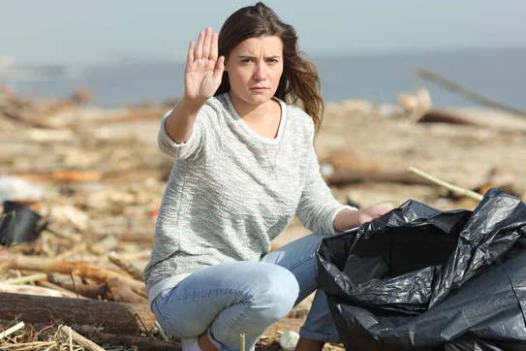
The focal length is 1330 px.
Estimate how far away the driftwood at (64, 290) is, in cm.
705.4
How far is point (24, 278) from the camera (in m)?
7.17
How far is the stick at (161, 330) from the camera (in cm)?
608.0
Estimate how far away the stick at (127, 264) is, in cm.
751.5
